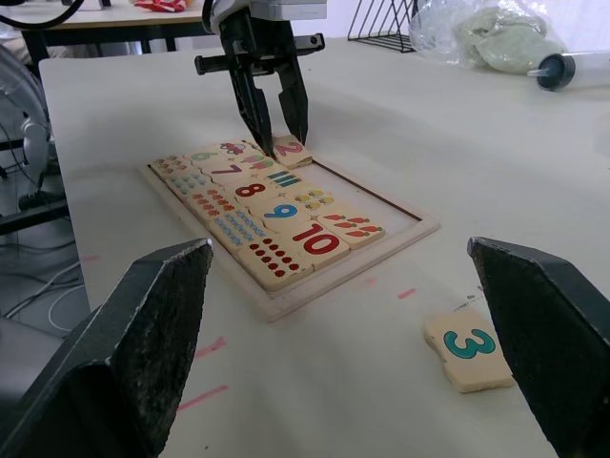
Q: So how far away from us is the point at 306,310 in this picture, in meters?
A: ~0.177 m
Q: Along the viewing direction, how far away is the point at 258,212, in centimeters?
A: ~24.2 cm
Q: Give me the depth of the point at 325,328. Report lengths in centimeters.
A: ~16.8 cm
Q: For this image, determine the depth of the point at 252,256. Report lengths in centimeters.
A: ~20.4 cm
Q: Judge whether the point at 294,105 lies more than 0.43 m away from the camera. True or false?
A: False
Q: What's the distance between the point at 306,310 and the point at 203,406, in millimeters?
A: ~61 mm
